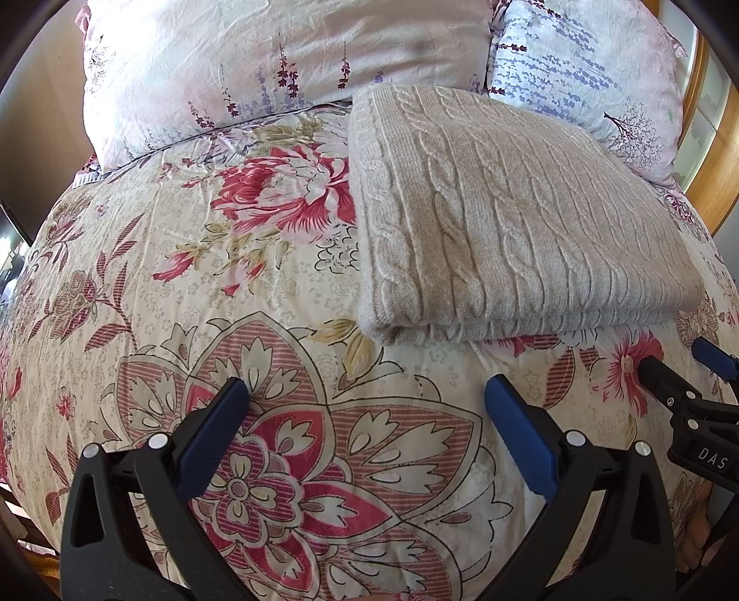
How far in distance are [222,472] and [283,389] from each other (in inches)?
1.81

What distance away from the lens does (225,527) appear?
7.6 cm

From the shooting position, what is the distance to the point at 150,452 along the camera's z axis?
0.178ft

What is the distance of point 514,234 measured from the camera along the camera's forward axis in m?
0.104

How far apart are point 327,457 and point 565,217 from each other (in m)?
0.150

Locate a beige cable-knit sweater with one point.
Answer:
[508, 217]

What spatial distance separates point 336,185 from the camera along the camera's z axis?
0.176m

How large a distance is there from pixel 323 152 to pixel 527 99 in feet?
0.775

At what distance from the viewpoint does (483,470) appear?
0.090m

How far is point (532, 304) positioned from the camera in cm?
9.9

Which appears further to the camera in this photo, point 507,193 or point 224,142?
point 224,142

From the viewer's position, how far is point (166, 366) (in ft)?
0.364

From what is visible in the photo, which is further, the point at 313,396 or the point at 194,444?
the point at 313,396

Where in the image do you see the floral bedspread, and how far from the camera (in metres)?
(194, 296), 0.132 metres

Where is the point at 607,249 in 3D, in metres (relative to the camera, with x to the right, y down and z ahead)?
(0.118, -0.026, 0.102)

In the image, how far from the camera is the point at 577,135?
161 millimetres

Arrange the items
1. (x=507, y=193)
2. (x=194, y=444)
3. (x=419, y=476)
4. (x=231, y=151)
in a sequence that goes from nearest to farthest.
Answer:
1. (x=194, y=444)
2. (x=419, y=476)
3. (x=507, y=193)
4. (x=231, y=151)

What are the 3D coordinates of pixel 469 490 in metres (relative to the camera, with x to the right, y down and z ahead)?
(0.039, 0.071, 0.086)

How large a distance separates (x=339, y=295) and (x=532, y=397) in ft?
0.325
